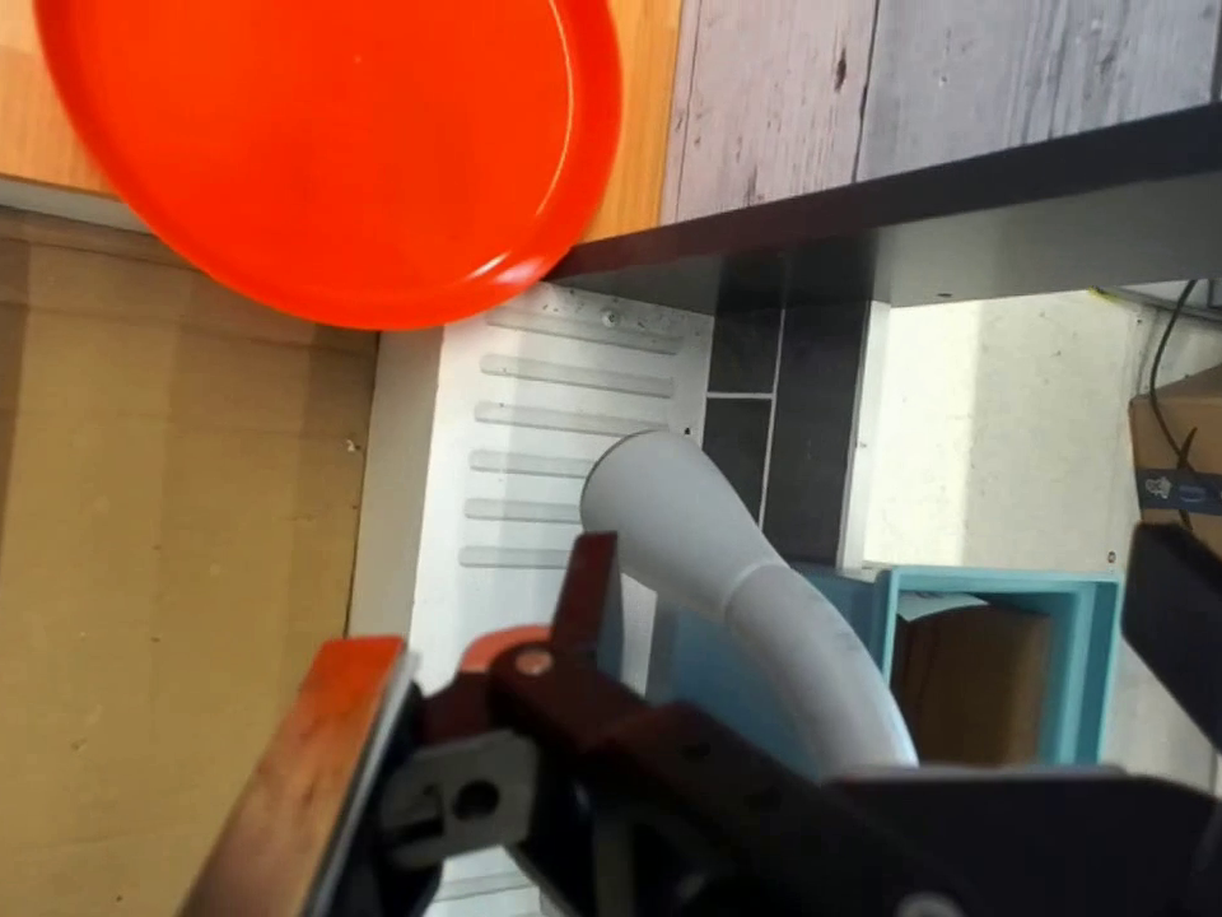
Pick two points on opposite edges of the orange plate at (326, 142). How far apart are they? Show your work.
Physical size ≈ 16.6 cm
Edges: (91, 165), (612, 165)
Size in pixels = 612 - 91 = 521 px
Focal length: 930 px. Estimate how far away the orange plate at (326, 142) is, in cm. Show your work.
Depth = focal length × physical size / size in pixels = 930 × 16.6 / 521 = 29.6 cm
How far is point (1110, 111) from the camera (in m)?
0.22
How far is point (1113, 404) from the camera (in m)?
1.63
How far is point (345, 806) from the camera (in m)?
0.09
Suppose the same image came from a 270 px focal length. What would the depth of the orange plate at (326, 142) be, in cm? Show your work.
Depth = focal length × physical size / size in pixels = 270 × 16.6 / 521 = 8.6 cm
